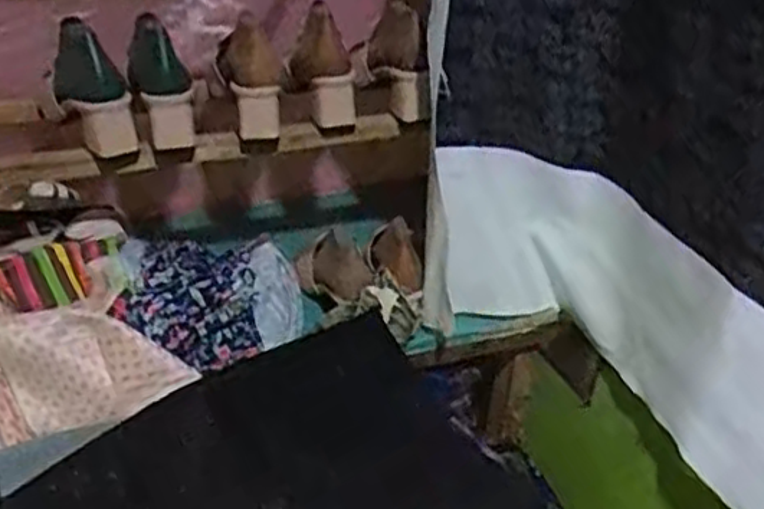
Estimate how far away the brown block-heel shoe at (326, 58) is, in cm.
101.0
